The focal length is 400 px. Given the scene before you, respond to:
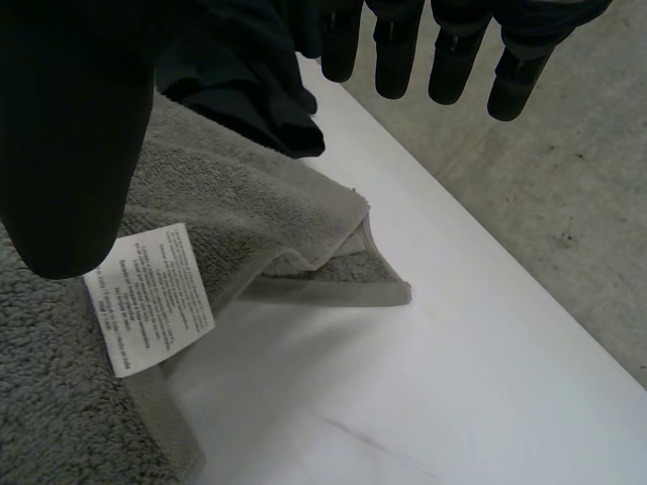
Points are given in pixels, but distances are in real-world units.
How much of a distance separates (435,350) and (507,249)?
0.395 meters

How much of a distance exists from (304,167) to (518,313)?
0.319m

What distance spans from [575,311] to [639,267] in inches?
4.03

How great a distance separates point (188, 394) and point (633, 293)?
612 millimetres

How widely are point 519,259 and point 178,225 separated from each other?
1.980ft

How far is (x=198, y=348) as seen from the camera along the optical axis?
0.649 ft

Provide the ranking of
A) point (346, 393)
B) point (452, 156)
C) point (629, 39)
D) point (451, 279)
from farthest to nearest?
point (452, 156), point (629, 39), point (451, 279), point (346, 393)

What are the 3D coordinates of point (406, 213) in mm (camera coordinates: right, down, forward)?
(107, -31, 490)

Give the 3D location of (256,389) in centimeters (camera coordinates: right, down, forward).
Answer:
(-3.2, 7.6, 20.0)

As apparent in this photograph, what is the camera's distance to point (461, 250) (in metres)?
0.509

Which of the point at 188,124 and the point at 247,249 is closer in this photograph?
the point at 247,249

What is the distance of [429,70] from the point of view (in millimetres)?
693

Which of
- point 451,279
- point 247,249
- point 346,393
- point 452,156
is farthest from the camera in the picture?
point 452,156

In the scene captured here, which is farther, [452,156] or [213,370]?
[452,156]

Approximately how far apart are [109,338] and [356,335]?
175 millimetres

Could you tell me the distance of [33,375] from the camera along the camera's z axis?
0.112 m

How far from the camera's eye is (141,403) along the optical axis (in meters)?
0.138

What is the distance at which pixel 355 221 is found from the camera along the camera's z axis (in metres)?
0.342

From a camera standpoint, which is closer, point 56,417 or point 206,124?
point 56,417

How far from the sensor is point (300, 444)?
19.3 centimetres

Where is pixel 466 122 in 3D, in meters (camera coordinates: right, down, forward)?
(0.245, -0.195, 0.663)

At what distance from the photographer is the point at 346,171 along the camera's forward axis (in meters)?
0.481

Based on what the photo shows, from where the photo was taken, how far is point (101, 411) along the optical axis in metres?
0.127
